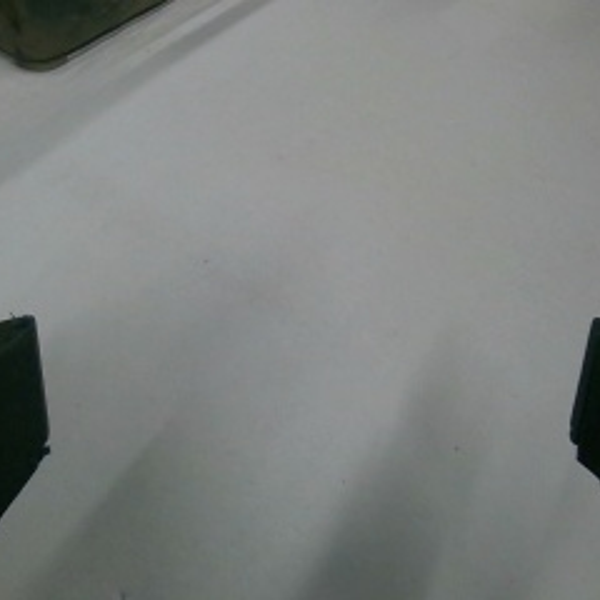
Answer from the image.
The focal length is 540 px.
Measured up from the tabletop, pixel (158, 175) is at 0.0 centimeters.
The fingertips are 2.5 centimeters off the tabletop.
